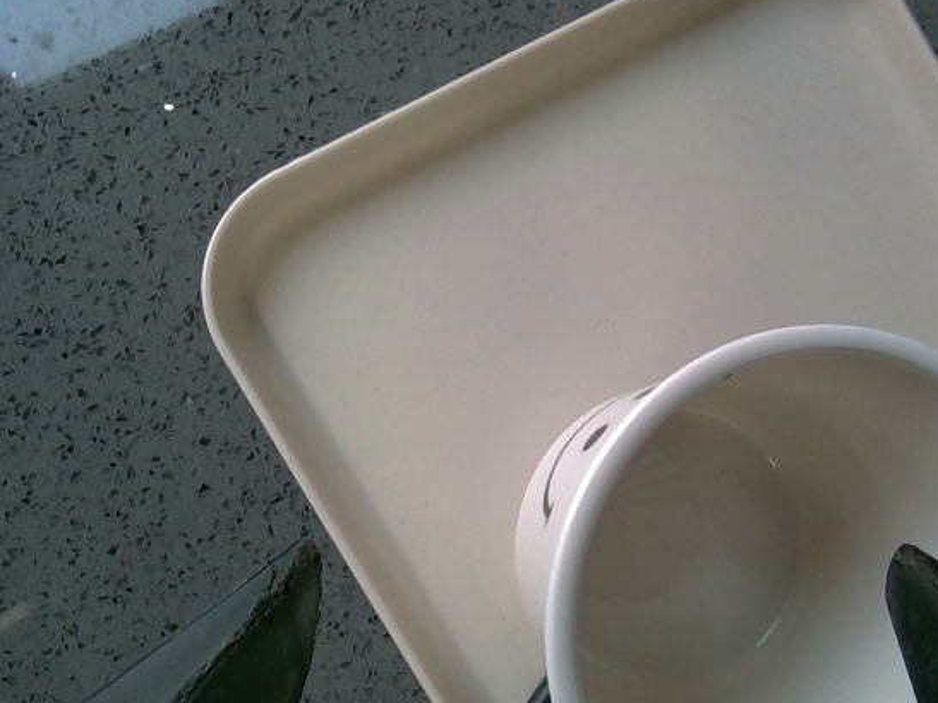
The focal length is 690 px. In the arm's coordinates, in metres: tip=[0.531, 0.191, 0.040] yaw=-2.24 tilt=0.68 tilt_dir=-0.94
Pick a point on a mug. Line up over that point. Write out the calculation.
Mug: pixel (714, 522)
Spot straight below the gripper: (592, 558)
Gap right in the image ≈ 0.063 m
Gap up in the image ≈ 0.003 m
Image right, in the arm's axes = (cos(yaw), sin(yaw)) = (cos(-2.24), sin(-2.24)) = (-0.620, -0.784)
Image up, in the arm's axes = (-sin(yaw), cos(yaw)) = (0.784, -0.620)
Move = gap right * image right + gap up * image up = 0.063 * (-0.620, -0.784) + 0.003 * (0.784, -0.620) = (-0.037, -0.051) m
New position = tip + move = (0.531, 0.191) + (-0.037, -0.051) = (0.494, 0.140) m
Length of the move = sqrt((-0.037)^2 + (-0.051)^2) = 0.063 m
Lined up before the move (within 0.02 m)? 0.063 >= 0.02, so no
